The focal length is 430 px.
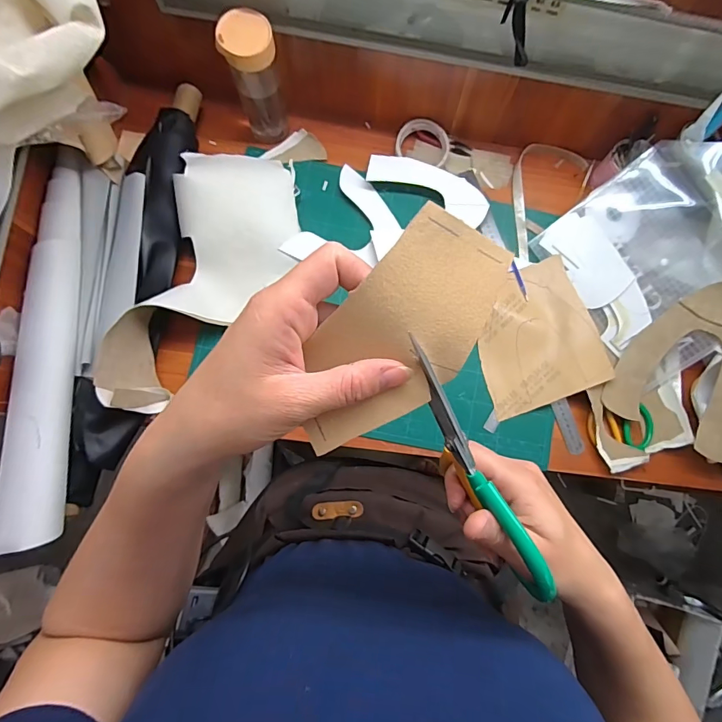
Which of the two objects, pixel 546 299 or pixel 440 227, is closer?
pixel 440 227

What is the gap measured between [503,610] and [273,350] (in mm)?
374

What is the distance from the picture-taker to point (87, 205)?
0.653 m

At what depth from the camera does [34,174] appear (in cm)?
62.8

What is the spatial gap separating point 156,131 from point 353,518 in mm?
646

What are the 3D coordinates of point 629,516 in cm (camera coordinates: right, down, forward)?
(87.5, 50.8, 128.4)

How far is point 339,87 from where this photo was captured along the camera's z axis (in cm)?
73.7

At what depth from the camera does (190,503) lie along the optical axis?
0.253 m

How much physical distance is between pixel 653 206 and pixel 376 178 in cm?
45.3

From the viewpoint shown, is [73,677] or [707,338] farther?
[707,338]

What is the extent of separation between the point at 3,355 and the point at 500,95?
790mm

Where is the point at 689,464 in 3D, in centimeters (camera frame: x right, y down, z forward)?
(56.0, 17.6, 67.0)

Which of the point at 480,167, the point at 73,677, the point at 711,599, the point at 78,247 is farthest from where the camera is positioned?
the point at 711,599

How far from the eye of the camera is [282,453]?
1149 millimetres

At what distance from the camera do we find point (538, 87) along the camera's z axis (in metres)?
0.663

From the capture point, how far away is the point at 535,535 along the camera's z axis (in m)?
0.245

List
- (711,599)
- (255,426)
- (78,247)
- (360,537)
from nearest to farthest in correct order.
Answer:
1. (255,426)
2. (360,537)
3. (78,247)
4. (711,599)

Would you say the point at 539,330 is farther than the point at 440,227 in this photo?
Yes

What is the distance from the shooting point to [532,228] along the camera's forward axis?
745 mm

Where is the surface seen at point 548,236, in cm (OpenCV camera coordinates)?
(31.9, -20.6, 71.5)

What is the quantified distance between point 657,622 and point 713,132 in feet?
4.419

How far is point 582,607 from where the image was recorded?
0.250 m

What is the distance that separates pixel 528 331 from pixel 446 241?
1.747 ft
